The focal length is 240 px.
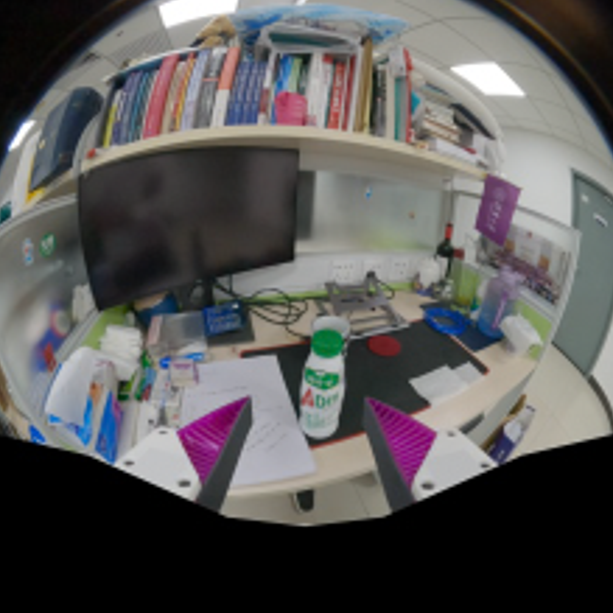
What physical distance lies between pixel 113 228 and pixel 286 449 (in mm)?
550

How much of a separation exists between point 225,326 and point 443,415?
55.6 centimetres

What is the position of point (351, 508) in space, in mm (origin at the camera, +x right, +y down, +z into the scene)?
(227, 1025, 897)

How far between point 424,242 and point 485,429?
122.7 centimetres

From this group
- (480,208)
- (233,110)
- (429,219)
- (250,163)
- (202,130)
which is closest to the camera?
(202,130)

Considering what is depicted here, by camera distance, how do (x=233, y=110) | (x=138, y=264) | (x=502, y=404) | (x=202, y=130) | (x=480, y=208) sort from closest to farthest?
(x=202, y=130) → (x=233, y=110) → (x=138, y=264) → (x=480, y=208) → (x=502, y=404)

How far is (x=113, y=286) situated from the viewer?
42.4cm

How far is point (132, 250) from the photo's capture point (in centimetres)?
42.6

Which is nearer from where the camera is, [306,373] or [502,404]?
[306,373]

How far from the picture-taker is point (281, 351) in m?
0.581

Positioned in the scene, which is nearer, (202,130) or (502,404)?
(202,130)

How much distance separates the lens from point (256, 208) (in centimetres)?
56.2

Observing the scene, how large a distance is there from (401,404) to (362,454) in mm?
141

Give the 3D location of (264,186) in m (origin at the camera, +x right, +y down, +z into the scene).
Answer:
(-0.103, -0.296, 0.544)

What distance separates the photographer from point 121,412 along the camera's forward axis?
33.7 cm

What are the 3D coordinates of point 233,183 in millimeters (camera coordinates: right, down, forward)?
(-169, -286, 500)

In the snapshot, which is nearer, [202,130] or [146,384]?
[202,130]

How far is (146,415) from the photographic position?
0.356 m

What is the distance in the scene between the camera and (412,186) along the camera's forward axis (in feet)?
2.450

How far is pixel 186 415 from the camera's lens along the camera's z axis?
0.384 meters

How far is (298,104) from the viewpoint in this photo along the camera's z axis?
373 mm

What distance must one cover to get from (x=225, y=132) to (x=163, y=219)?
9.10 inches

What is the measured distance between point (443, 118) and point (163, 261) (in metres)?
0.832
